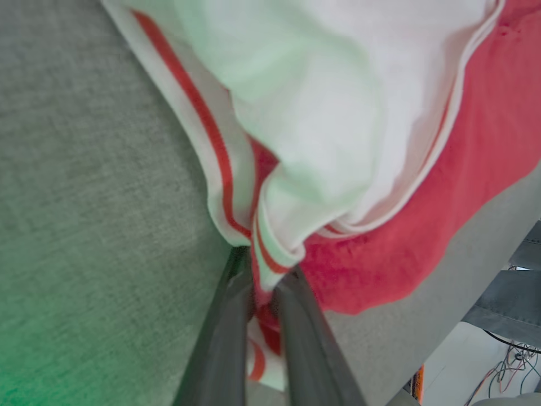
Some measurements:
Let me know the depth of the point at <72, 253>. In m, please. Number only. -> 0.075
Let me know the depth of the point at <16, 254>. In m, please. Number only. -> 0.069
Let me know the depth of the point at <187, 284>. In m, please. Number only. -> 0.091
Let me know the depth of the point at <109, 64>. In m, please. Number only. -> 0.072
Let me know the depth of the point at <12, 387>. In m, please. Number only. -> 0.074
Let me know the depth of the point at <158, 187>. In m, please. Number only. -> 0.082
